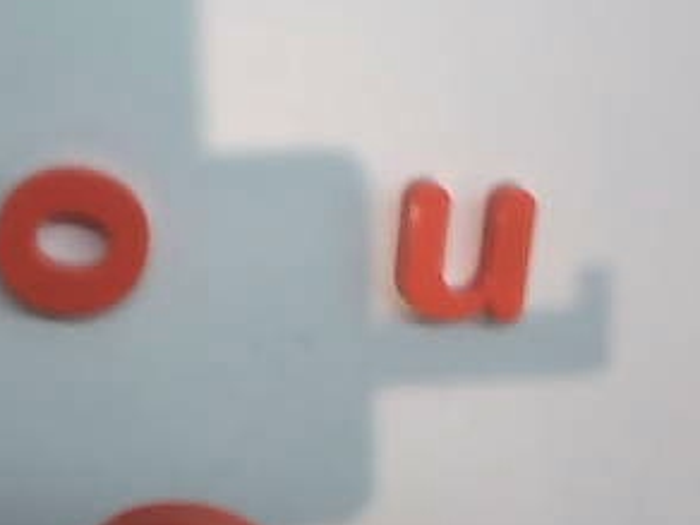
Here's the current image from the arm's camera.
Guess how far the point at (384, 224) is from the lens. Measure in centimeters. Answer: roughly 18.7 centimeters
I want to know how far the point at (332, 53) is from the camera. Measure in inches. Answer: roughly 7.1 inches
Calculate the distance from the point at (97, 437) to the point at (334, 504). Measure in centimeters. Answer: roughly 4.4 centimeters
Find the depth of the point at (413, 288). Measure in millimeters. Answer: roughly 186 millimeters
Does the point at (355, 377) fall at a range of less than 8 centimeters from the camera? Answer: nope
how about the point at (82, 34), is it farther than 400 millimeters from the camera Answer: nope
